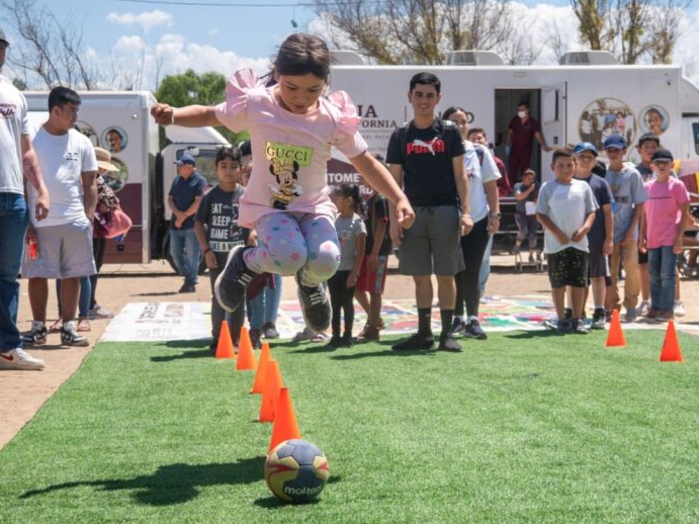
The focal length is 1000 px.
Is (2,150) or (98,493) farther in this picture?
(2,150)

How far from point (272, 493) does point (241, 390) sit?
272 cm

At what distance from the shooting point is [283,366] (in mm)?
7909

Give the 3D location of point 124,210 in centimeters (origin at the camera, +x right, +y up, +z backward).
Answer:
(-448, 102, -1998)

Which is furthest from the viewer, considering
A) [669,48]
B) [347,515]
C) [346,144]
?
[669,48]

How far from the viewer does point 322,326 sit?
5.77 meters

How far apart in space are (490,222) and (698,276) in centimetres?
911

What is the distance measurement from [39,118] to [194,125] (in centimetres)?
1375

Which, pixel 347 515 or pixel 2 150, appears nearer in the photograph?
pixel 347 515

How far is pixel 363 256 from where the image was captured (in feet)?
31.1

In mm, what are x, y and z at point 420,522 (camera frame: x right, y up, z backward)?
(255, -938, -3622)

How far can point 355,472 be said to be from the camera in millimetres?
4347

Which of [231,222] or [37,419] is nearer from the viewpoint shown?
[37,419]

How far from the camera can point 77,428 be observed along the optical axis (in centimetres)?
552

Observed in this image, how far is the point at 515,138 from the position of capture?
20701mm

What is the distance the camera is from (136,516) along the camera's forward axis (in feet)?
12.4

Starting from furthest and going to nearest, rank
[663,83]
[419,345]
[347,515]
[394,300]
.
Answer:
[663,83] > [394,300] > [419,345] > [347,515]

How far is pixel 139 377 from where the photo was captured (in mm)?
7415

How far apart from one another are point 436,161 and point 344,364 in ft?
6.57

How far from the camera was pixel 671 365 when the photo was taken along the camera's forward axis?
7.60m

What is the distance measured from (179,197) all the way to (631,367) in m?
9.04

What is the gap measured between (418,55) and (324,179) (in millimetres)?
32720

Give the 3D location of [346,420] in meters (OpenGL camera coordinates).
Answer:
(-0.02, -0.88, -5.59)
